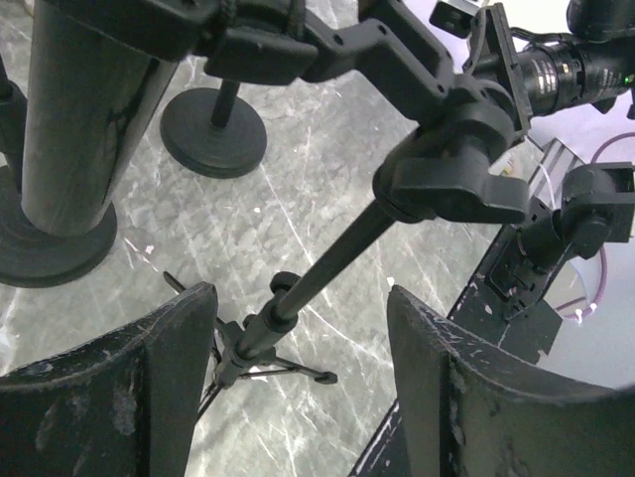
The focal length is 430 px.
Checking: how far is the pole at pixel (336, 256) from my camera right now? No need to be exact. 15 cm
I need to know if the spot at (361, 424) is closer than 20 cm to the camera. Write 1 for yes and 0 for no. 0
depth of the spot at (428, 409)
No need to be exact. 9 cm
Give me the depth of the spot at (9, 53). No need to be exact. 40 cm
